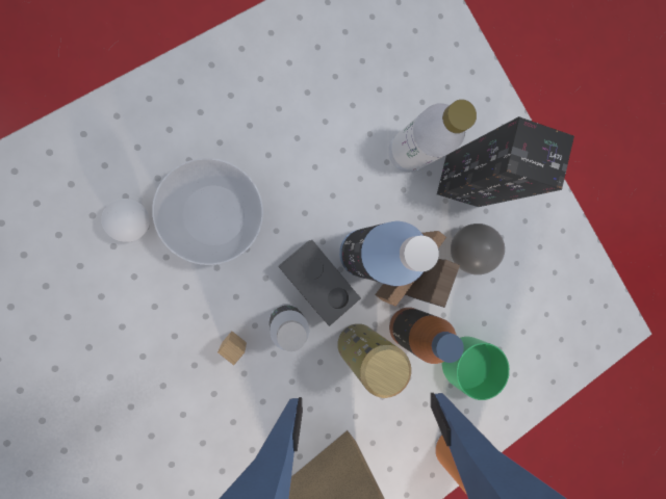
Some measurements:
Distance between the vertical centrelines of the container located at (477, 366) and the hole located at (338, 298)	21 centimetres
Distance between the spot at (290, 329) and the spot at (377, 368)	10 centimetres
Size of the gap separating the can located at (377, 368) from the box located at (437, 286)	6 centimetres
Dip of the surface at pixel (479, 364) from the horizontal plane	0°
